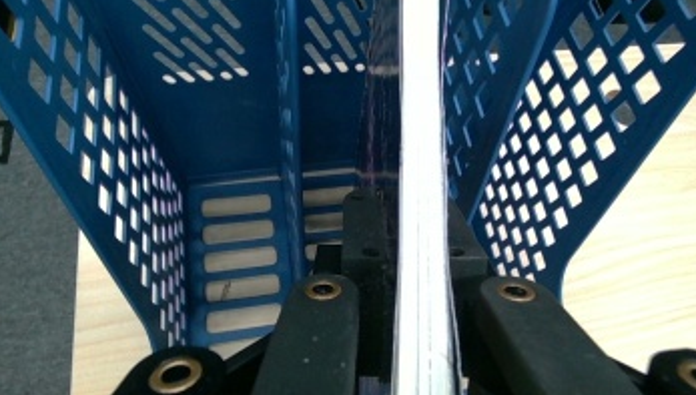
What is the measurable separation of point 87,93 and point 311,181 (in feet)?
0.730

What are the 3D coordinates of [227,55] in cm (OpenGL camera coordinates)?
(-6.8, 8.1, -25.0)

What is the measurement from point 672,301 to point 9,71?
48.9cm

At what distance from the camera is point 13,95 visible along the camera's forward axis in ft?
0.428

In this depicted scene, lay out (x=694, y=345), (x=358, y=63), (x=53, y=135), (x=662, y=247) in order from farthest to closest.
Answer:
(x=662, y=247) → (x=694, y=345) → (x=358, y=63) → (x=53, y=135)

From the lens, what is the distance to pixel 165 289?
0.271m

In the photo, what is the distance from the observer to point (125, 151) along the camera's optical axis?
226mm

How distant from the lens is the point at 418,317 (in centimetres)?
6.8

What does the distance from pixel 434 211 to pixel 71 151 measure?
150 mm

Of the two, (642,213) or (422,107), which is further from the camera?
(642,213)

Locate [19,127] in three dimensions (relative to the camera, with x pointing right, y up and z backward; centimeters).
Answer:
(-9.9, 2.1, -13.3)

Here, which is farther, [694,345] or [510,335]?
[694,345]

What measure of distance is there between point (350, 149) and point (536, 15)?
23.8 centimetres

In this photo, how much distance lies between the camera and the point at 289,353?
0.060 m

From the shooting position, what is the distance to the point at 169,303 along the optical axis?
0.916ft

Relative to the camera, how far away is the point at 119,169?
21.3cm

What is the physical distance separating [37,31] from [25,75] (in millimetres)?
32

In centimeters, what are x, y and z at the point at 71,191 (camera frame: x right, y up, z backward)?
(-10.1, 0.2, -16.1)

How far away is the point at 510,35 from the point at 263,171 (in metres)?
0.263

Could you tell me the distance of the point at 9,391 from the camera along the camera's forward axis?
2.762 ft

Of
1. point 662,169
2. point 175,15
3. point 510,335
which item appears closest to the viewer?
point 510,335

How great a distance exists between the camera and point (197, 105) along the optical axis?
28.7 centimetres

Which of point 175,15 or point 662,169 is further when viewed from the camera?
point 662,169
